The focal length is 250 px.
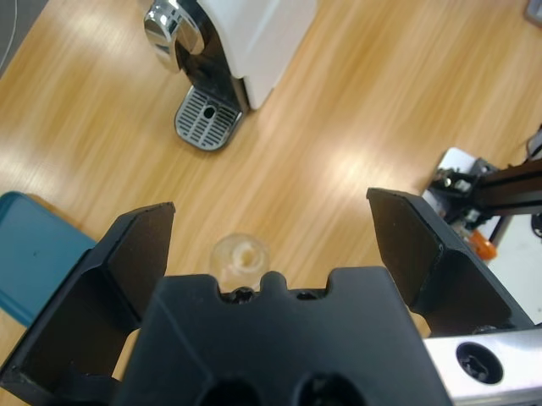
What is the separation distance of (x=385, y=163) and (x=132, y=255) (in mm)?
371

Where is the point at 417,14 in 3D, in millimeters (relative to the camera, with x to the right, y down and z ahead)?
(220, -318, 381)

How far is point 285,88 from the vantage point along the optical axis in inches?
15.11

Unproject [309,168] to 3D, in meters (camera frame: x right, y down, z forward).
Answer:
(0.050, -0.077, 0.379)

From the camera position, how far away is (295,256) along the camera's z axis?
375mm

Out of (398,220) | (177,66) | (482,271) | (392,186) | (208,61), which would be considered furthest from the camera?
(392,186)

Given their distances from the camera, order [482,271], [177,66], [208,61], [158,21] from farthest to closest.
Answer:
1. [208,61]
2. [177,66]
3. [158,21]
4. [482,271]

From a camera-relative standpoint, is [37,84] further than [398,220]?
Yes

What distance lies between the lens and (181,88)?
38.9 centimetres

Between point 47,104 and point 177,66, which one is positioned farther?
point 47,104

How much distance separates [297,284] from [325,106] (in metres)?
0.271

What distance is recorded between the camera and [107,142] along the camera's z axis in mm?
390

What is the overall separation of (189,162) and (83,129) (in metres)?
0.178

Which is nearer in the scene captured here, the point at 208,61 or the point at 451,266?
the point at 451,266

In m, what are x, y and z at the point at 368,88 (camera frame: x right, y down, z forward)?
(0.140, -0.199, 0.380)

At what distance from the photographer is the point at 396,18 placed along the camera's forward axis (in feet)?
1.254

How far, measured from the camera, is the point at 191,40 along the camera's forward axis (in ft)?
0.734

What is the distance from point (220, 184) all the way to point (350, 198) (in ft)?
0.644

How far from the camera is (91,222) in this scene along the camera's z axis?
1.270 ft

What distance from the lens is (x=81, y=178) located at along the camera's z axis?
1.278 ft

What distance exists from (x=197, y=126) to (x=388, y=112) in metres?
0.283

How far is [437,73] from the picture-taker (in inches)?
14.85

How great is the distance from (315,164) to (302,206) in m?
0.067
